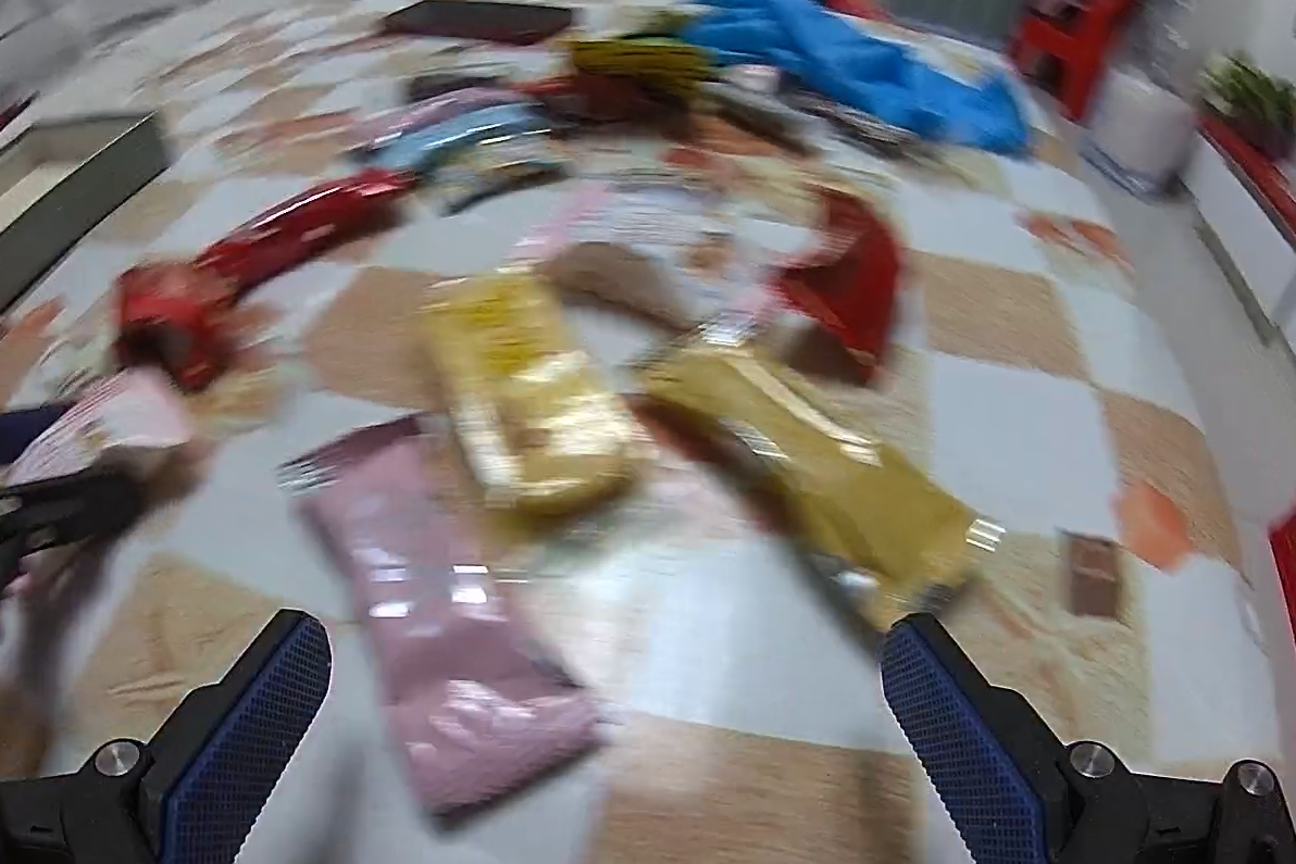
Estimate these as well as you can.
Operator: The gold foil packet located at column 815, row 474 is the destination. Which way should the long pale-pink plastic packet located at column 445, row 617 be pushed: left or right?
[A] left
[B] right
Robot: [B] right
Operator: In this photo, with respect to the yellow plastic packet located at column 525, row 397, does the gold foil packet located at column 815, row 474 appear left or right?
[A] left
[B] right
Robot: [B] right
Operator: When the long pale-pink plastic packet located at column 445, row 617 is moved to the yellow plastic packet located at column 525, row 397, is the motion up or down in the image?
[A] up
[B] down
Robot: [A] up
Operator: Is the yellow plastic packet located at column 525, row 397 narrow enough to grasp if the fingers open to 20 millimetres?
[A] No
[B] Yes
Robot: [A] No
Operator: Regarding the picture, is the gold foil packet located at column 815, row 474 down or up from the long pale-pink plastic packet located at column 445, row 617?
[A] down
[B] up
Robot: [B] up
